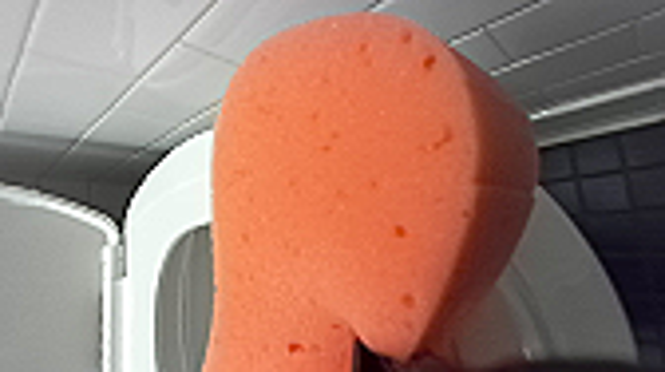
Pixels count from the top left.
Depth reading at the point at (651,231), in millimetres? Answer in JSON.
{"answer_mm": 407}
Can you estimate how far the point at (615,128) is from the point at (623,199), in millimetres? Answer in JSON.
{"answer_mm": 88}
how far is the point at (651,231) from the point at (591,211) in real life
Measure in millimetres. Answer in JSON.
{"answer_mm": 60}
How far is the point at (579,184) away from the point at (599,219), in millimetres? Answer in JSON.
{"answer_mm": 50}
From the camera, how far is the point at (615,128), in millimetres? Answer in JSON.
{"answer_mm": 417}
